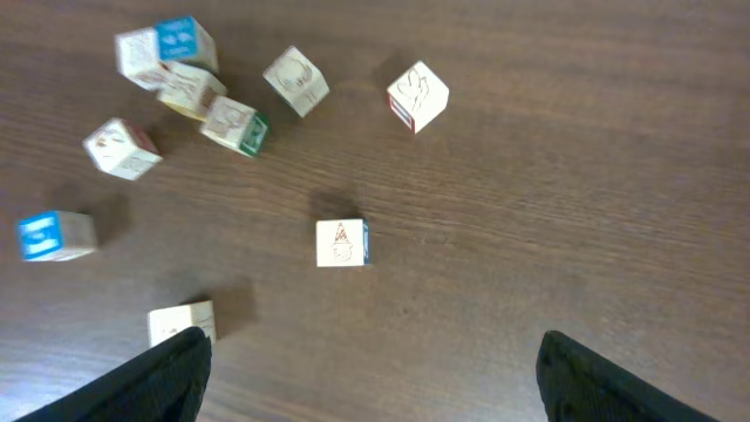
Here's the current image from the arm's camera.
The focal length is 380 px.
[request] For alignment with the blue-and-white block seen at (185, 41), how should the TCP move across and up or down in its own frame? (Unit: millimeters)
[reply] left by 137 mm and up by 68 mm
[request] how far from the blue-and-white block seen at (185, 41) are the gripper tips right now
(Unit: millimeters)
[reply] approximately 274 mm
